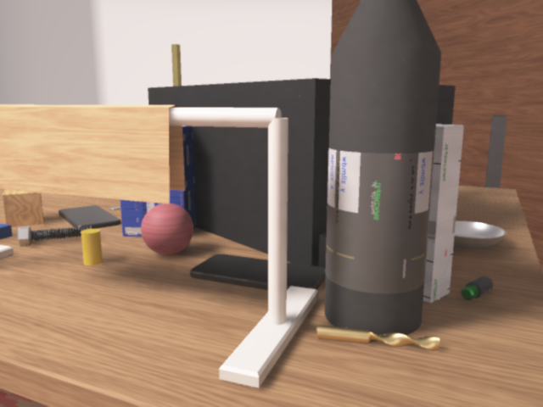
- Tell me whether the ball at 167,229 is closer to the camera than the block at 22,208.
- Yep.
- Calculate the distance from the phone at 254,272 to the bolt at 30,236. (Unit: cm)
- ~33.9 centimeters.
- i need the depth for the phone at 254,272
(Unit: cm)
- ~51.8 centimeters.
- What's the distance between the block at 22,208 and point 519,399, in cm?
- ~72.1 centimeters.
